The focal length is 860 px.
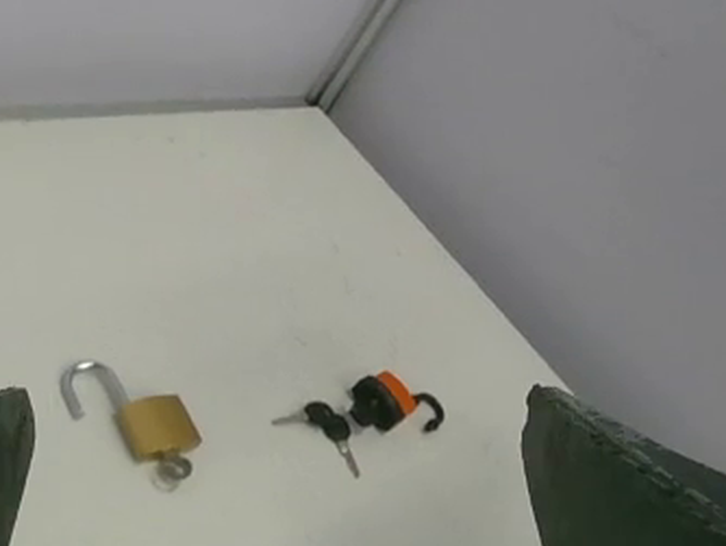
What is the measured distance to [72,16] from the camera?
0.711 m

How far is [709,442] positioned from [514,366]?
0.212 metres

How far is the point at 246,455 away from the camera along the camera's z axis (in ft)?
1.969

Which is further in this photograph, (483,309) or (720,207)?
(483,309)

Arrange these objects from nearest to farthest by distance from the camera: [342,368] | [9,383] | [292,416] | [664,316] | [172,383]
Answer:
[9,383] < [172,383] < [292,416] < [342,368] < [664,316]

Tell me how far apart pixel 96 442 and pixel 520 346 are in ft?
1.639

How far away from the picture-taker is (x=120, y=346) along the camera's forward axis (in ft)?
1.980

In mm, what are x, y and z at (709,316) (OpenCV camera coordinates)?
(333, 43, 860)

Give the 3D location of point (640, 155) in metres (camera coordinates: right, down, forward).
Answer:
(0.270, -0.114, 0.873)

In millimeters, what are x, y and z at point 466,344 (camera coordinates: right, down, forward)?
(100, 71, 853)

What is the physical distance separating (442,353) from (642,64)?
0.340 m

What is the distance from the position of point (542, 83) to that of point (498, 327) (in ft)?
0.845

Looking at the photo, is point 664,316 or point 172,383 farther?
point 664,316

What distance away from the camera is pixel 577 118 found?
2.960ft

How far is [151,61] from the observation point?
0.822 meters

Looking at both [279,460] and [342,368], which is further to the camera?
[342,368]

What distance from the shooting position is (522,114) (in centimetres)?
93.5

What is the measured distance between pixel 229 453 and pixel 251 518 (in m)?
0.051

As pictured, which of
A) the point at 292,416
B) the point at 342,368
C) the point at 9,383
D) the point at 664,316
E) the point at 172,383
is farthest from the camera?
the point at 664,316

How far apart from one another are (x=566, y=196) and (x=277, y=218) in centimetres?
31.2

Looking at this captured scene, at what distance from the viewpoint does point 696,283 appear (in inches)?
33.92

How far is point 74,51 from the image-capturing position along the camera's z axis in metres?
0.740

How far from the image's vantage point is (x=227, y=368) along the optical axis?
0.647 m
